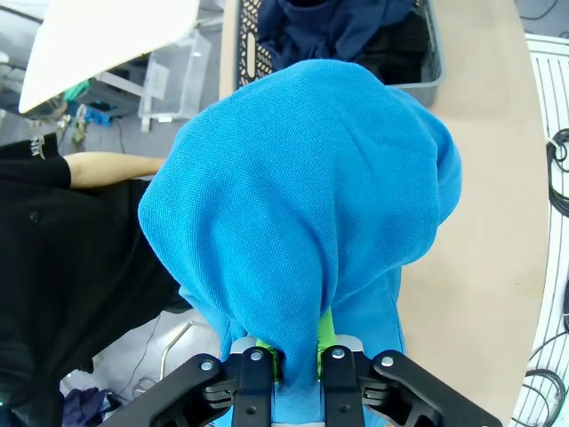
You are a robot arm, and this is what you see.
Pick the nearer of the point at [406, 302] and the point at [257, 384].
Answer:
point at [257, 384]
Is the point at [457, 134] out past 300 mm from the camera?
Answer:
Yep.
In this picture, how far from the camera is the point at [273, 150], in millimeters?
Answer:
99
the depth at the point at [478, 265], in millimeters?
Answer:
434
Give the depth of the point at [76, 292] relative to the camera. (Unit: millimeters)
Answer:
493
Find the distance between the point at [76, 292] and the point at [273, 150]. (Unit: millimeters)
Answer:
569
